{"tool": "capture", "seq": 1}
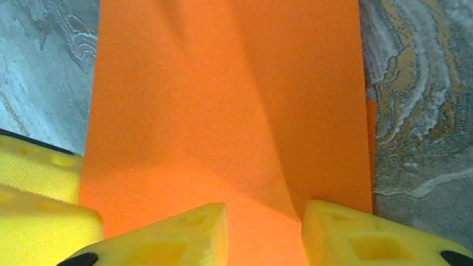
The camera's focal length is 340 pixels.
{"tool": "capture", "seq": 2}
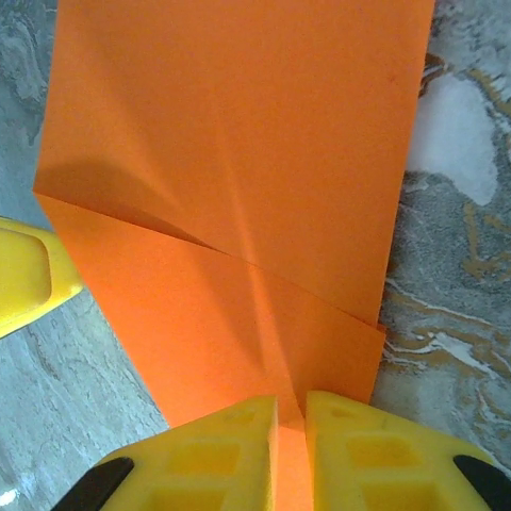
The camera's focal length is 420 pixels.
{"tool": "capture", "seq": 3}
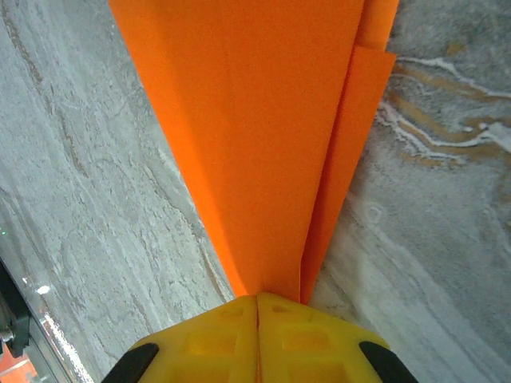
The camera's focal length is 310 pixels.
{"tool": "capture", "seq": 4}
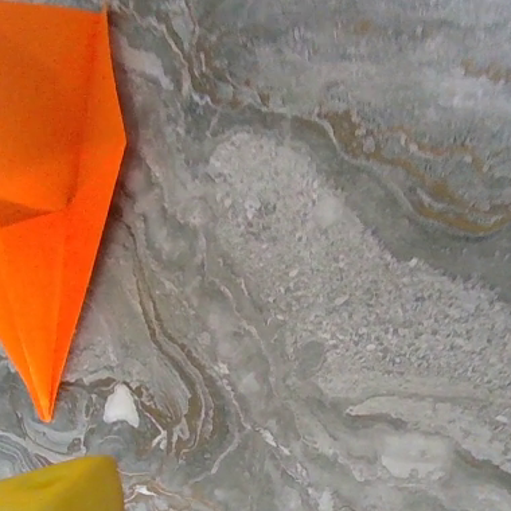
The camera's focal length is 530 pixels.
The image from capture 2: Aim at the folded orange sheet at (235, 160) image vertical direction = up
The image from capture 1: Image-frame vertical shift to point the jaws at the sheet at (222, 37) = up
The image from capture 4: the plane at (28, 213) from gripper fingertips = 22.5 centimeters
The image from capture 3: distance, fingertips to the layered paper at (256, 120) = 5.6 centimeters
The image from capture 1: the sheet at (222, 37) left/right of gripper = left
